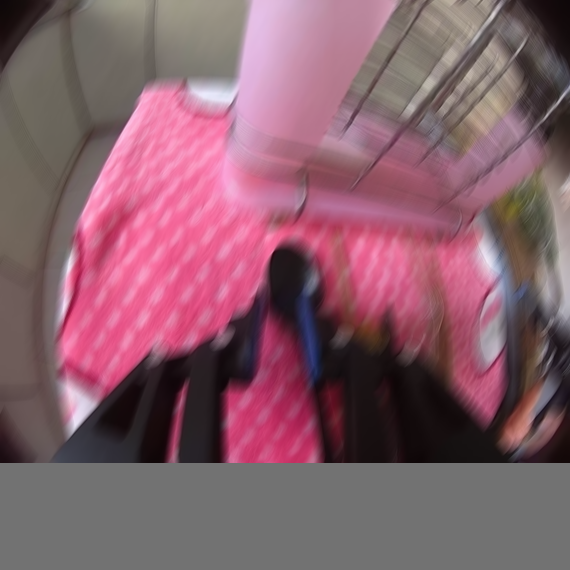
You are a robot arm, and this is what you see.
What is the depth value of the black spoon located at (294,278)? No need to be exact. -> 13 cm
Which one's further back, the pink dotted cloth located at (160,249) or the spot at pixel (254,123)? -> The pink dotted cloth located at (160,249)
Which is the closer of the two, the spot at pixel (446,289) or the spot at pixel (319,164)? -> The spot at pixel (319,164)
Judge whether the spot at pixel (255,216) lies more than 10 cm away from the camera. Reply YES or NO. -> YES
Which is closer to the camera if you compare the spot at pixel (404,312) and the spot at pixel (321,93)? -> The spot at pixel (321,93)
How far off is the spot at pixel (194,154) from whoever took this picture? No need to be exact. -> 17 cm
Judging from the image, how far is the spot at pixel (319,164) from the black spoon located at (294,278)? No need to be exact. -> 8 cm
